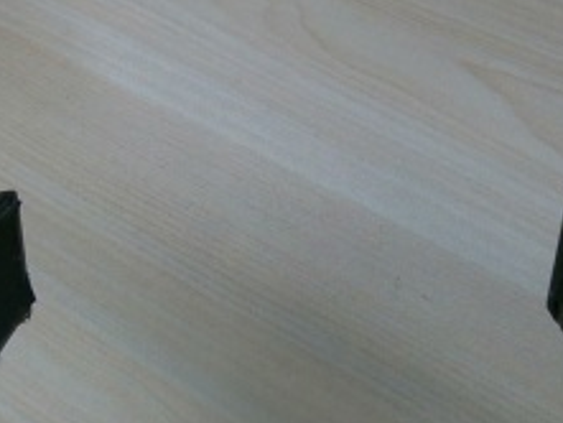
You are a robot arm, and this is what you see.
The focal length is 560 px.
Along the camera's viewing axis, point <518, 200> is 7.5 inches out.
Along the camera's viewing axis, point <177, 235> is 7.4 inches out.
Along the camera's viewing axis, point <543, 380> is 6.8 inches out.
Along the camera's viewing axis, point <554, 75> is 8.1 inches out.
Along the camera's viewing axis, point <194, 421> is 6.6 inches out.
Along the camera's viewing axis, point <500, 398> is 6.8 inches out.
